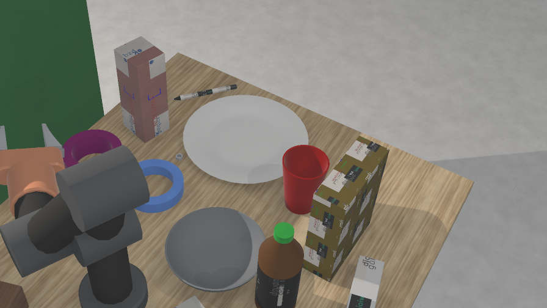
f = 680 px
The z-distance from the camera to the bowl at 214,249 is 1.19 metres.
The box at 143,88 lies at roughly 1.26 metres from the camera.
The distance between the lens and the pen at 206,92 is 1.47 metres.
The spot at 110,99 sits 2.47 metres from the camera.
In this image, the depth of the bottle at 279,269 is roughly 1.01 metres.
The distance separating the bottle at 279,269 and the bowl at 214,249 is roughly 0.21 metres.
